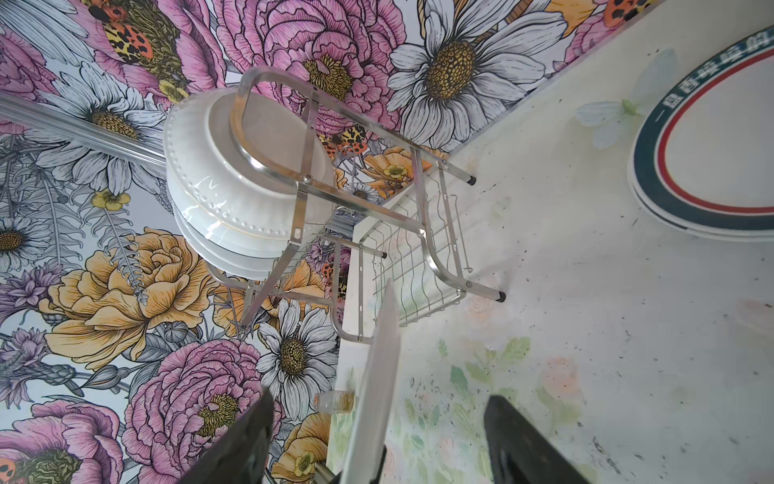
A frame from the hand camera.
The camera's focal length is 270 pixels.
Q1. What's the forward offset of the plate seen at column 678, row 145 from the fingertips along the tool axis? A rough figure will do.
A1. Roughly 0.24 m

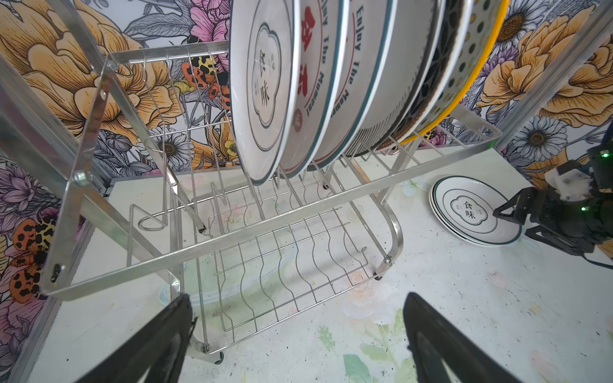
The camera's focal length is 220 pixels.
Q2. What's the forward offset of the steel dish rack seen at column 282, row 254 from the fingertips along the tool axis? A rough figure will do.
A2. Roughly 0.28 m

